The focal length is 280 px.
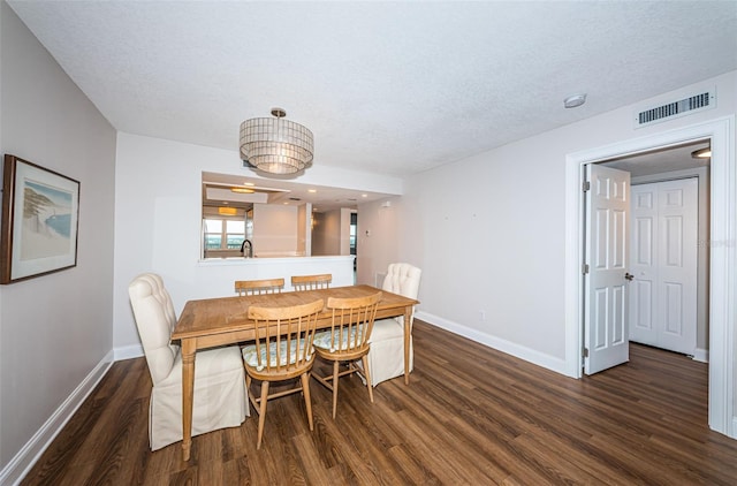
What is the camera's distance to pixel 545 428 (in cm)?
203

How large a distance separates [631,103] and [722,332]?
1.87 metres

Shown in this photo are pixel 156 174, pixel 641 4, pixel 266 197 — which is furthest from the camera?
pixel 266 197

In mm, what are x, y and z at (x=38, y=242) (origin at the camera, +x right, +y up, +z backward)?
(-2022, 4, -1719)

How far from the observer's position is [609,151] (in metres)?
2.54

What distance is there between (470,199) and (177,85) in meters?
3.43

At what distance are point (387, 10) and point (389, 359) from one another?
2.62m

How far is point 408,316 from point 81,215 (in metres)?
2.93

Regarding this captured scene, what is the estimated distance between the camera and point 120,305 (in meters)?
3.09

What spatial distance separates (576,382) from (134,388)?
4.12m

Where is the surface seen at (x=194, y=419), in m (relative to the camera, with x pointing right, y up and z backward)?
(-1.19, -1.21, -1.92)

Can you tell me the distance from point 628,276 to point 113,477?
4.76 meters

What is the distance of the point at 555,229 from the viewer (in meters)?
2.94

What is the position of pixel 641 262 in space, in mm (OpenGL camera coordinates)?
(3748, -260, -3844)

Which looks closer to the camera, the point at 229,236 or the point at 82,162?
the point at 82,162

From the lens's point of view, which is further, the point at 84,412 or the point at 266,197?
the point at 266,197

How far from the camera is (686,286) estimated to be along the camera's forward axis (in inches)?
135

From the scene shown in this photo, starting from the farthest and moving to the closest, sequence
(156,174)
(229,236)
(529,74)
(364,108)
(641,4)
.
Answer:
(229,236)
(156,174)
(364,108)
(529,74)
(641,4)

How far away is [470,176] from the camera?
154 inches

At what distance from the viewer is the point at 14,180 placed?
4.85 feet

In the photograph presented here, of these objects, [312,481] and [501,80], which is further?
[501,80]

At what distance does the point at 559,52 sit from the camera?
1758 millimetres

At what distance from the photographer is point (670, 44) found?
1691 millimetres
